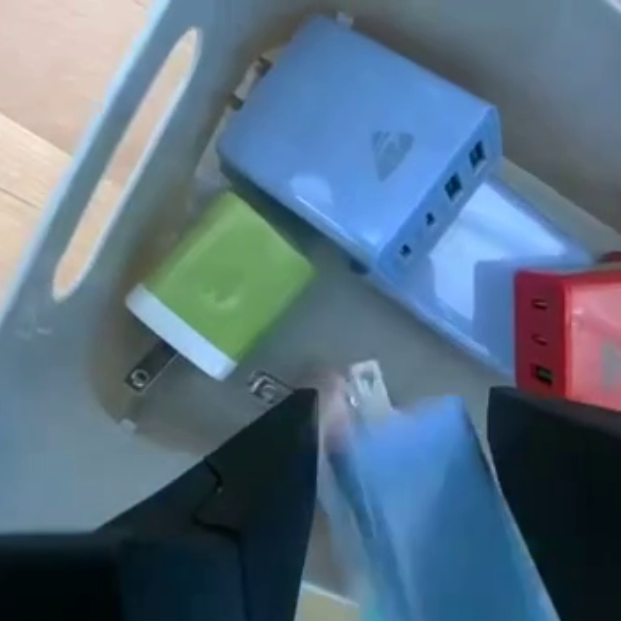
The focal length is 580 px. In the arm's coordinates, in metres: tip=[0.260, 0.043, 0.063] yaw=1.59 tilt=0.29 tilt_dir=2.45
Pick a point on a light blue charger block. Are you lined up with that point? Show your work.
Light blue charger block: pixel (423, 487)
Where the gripper would land: (412, 414)
Gap right in the image ≈ -0.002 m
Gap up in the image ≈ -0.008 m
Image right, in the arm's axes = (cos(yaw), sin(yaw)) = (cos(1.59), sin(1.59)) = (-0.019, 1.000)
Image up, in the arm's axes = (-sin(yaw), cos(yaw)) = (-1.000, -0.019)
Move = gap right · image right + gap up · image up = -0.002 · (-0.019, 1.000) + (-0.008) · (-1.000, -0.019) = (0.008, -0.002) m
New position = tip + move = (0.260, 0.043) + (0.008, -0.002) = (0.268, 0.041) m
Distance to move = √(0.008² + (-0.002)²) = 0.008 m
Lined up (within 0.02 m)? 0.008 < 0.02, so yes
